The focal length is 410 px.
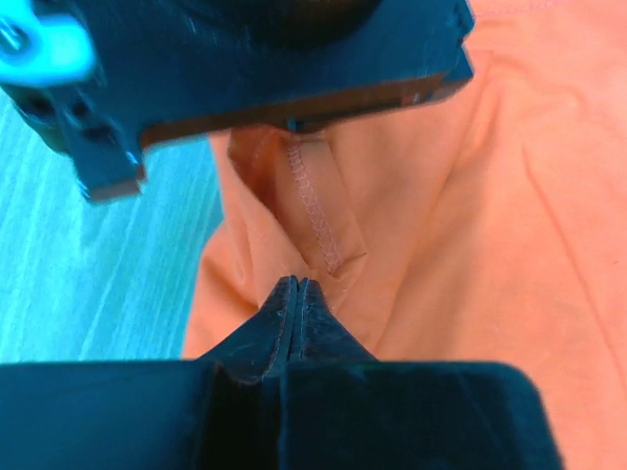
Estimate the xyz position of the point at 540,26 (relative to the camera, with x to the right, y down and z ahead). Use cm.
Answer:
(11.0, -10.1, 19.9)

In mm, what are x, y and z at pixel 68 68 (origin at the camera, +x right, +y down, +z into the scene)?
(-37, -25, 62)

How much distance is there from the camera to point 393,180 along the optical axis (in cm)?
18.4

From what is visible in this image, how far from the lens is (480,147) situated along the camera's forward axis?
0.192 m

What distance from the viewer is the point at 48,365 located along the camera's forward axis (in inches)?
1.32

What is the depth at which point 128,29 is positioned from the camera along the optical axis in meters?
0.063

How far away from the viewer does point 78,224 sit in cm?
20.5

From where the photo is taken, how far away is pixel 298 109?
7.7 cm

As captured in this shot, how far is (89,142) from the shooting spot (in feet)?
0.207

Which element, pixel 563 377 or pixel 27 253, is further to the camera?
pixel 27 253

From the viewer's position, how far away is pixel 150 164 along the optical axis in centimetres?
20.7

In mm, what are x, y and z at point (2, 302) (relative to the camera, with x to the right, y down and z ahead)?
(-154, 33, 202)

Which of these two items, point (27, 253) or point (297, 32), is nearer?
point (297, 32)

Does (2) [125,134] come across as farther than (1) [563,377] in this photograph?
No

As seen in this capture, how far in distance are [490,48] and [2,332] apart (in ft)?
0.904

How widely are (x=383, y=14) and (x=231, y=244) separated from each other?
0.406ft

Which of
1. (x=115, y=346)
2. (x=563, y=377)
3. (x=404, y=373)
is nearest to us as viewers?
(x=404, y=373)

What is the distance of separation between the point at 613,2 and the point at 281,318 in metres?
0.224

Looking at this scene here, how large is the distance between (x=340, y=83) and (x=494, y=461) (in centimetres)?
6.4

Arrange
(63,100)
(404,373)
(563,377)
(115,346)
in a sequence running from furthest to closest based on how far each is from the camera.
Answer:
(115,346) > (563,377) > (63,100) > (404,373)

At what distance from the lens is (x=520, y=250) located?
18.2 centimetres

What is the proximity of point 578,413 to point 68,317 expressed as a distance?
23.4cm
